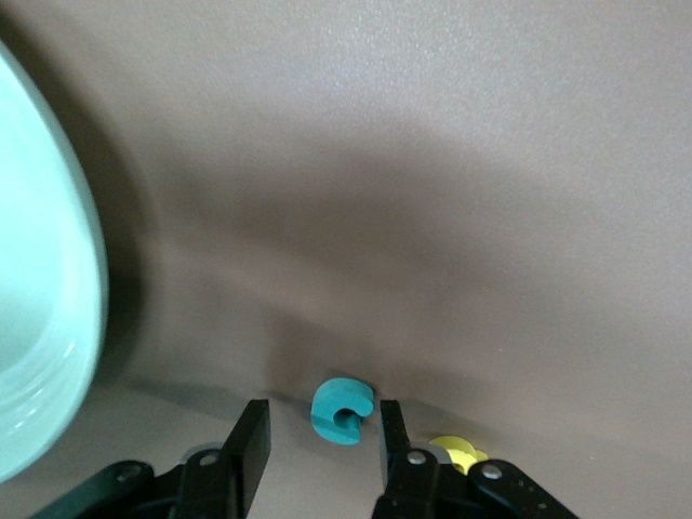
What planar move lines the claw up with the green plate at column 42, row 323, no forward motion? Answer in centimetres. Answer in a sentence.
Answer:
9.8 cm left and 4.3 cm up should do it.
